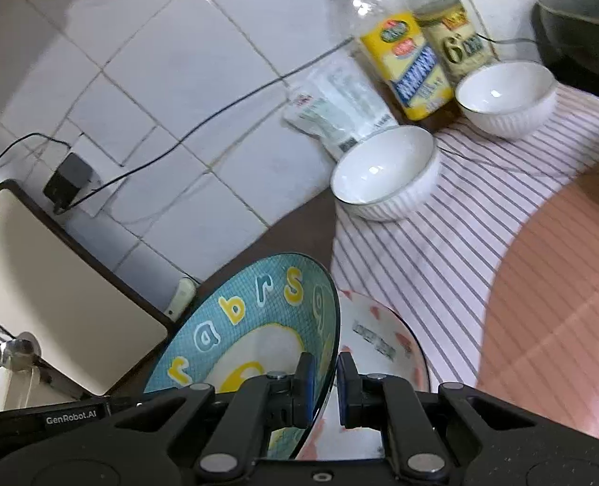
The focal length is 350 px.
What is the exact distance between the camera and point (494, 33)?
0.357 metres

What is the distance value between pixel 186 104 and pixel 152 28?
0.103 m

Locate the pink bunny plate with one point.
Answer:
(377, 334)

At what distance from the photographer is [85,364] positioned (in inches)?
18.35

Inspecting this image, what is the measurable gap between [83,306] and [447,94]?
0.548 m

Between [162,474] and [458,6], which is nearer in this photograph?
[162,474]

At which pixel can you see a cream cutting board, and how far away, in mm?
[49, 287], 404 mm

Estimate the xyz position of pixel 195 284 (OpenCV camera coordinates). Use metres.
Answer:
(-0.152, 0.059, 0.496)

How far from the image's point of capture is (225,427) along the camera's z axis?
0.065m

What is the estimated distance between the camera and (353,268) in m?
0.338

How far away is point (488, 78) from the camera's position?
321 millimetres

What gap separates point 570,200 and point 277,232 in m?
0.346

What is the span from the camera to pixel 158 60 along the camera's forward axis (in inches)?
13.01

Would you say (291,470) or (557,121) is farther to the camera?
(557,121)

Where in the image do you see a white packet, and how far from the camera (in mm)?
[339,103], 380 mm

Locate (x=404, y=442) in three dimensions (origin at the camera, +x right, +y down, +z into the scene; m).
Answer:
(0.020, 0.038, 0.058)

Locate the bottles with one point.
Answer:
[414,67]

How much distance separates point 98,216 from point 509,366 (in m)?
0.474

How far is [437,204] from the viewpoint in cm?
32.8

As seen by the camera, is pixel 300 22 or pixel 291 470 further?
pixel 300 22

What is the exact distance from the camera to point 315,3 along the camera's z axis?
325 mm
